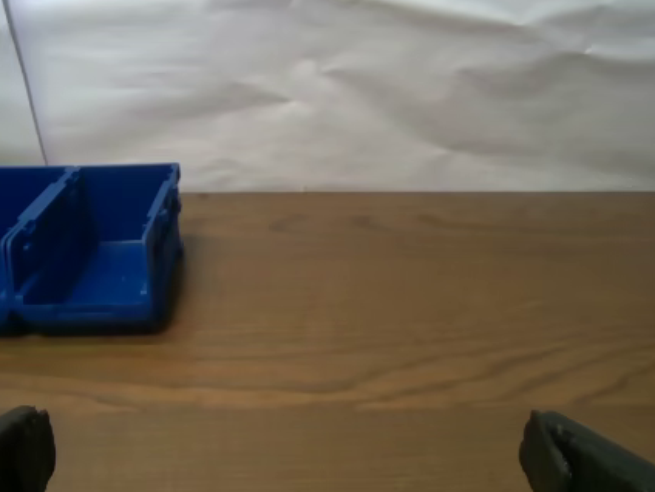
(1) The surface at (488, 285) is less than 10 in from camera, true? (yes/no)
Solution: no
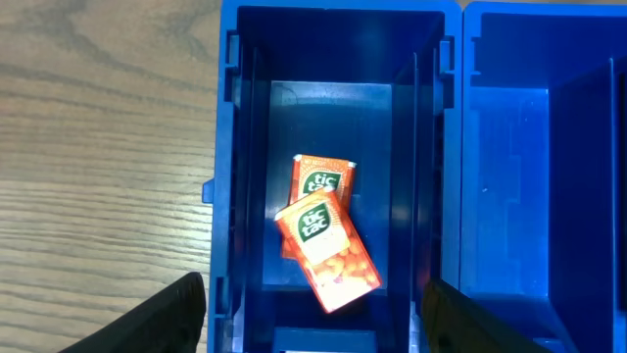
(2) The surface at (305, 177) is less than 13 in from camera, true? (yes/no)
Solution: yes
